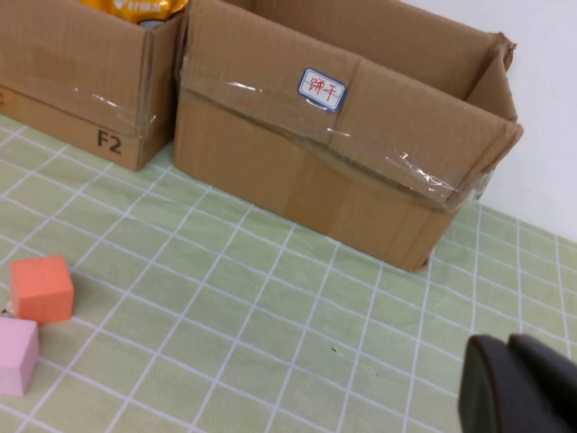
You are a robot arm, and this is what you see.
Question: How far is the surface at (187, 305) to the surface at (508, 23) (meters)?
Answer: ~0.429 metres

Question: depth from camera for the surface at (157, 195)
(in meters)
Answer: ~0.536 metres

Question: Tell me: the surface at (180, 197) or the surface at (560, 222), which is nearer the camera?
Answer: the surface at (180, 197)

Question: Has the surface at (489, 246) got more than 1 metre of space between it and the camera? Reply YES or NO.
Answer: NO

